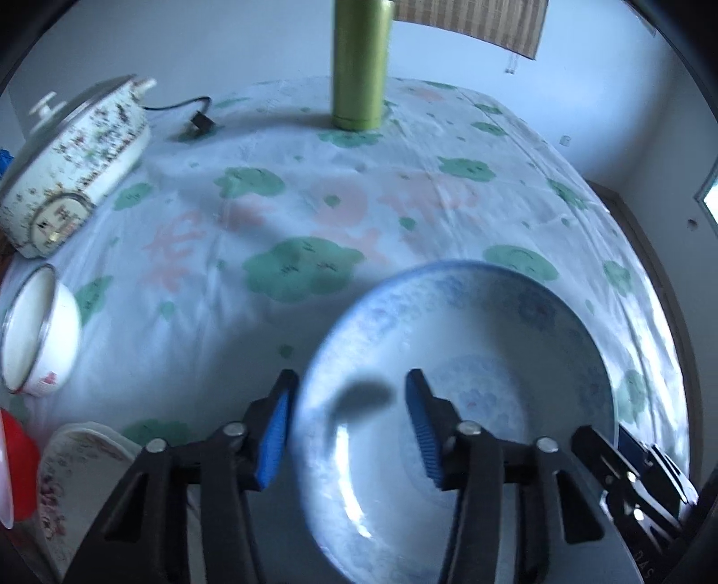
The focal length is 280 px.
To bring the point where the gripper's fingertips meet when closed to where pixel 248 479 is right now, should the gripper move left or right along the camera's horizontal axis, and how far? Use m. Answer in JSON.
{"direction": "left", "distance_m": 0.029}

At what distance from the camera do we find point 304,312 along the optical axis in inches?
5.90

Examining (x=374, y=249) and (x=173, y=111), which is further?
(x=173, y=111)

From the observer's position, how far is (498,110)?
0.363m

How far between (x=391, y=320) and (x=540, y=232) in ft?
0.590

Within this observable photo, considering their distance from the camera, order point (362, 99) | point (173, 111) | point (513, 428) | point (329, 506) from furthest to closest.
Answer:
point (173, 111) > point (362, 99) > point (513, 428) > point (329, 506)

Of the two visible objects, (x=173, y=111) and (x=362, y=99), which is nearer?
(x=362, y=99)

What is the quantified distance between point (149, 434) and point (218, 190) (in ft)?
0.632

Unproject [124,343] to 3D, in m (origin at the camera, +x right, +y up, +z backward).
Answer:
(-0.151, -0.024, -0.135)

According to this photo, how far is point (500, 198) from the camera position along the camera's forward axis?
213mm

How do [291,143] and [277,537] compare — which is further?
[291,143]

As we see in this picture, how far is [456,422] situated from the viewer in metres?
0.080

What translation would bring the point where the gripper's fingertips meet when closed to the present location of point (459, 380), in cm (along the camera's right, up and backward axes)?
(5.7, -0.4, -0.2)

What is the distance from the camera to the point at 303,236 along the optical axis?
174 millimetres

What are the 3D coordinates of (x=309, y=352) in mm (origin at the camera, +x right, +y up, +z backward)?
(-21, -23, -140)

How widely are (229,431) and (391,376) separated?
0.262 feet

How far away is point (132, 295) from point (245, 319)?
0.326 feet

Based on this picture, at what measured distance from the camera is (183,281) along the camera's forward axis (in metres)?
0.158

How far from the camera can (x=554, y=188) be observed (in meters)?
0.240

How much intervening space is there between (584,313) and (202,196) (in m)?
0.330

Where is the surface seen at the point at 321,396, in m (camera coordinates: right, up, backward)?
(-0.012, -0.036, -0.106)

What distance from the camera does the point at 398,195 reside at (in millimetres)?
202

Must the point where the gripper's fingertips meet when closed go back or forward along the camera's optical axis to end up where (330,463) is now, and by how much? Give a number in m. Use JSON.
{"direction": "back", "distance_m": 0.029}

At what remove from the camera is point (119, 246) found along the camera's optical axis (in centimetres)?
17.3

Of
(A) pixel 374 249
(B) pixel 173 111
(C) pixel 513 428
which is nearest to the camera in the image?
(C) pixel 513 428

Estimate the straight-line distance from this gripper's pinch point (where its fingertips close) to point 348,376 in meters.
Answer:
0.015

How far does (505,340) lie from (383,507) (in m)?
0.111
